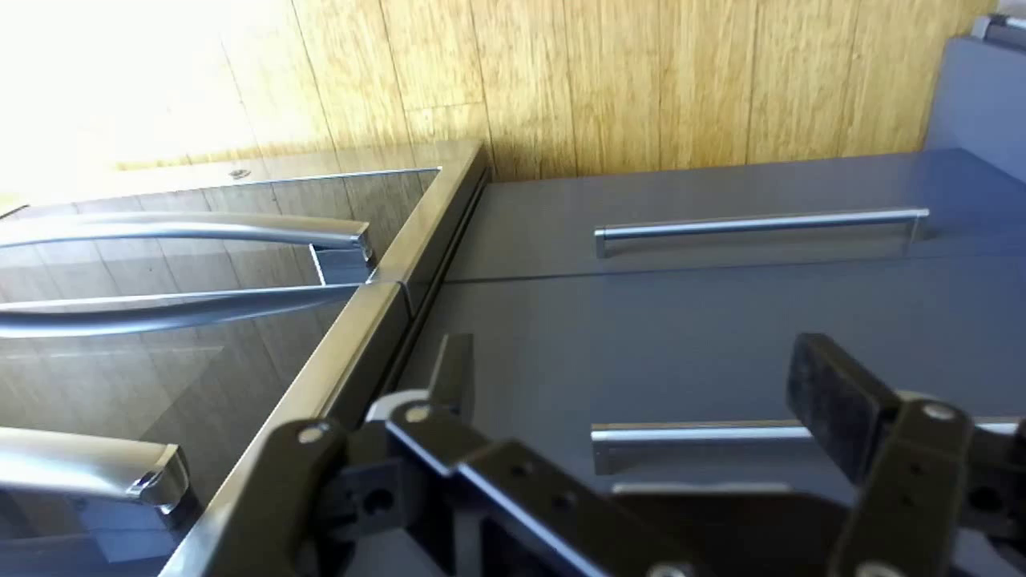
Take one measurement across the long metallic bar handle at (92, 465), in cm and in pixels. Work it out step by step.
True span ≈ 3.3 cm
Opposite edges: (90, 495), (96, 436)
Span in the image = √((96 − 90)² + (495 − 436)²) = 59 px
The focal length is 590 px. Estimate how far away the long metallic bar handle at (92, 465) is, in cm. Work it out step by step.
Depth = focal length × true span ÷ span in the image = 590 × 3.3 ÷ 59 = 33.0 cm
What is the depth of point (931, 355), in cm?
46.4
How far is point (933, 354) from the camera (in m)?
0.465
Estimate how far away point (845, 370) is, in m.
0.136
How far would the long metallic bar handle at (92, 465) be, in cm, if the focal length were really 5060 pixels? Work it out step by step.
Depth = focal length × true span ÷ span in the image = 5060 × 3.3 ÷ 59 = 283.0 cm
